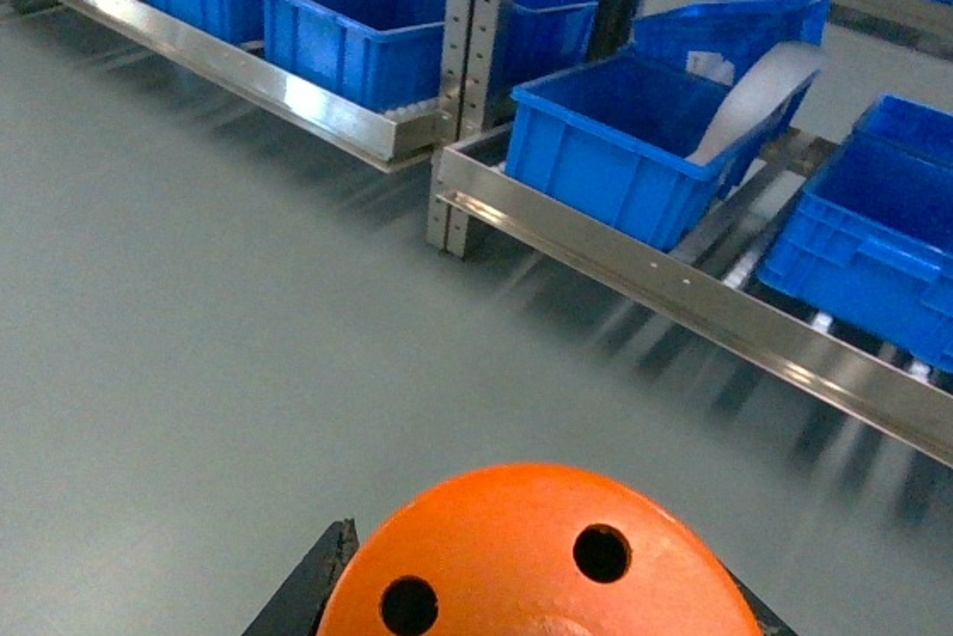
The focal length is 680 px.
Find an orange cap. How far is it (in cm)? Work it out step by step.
Pixel: (546, 614)
Edge pixels: (326, 607), (747, 607)
Span in pixels = 747 - 326 = 421 px
Actual span ≈ 4.3 cm
Distance from the camera = focal length · actual span / span in pixels = 680 · 4.3 / 421 = 6.9 cm
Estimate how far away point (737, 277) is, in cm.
115.5
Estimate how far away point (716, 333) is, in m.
1.116
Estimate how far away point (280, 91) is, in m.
1.474
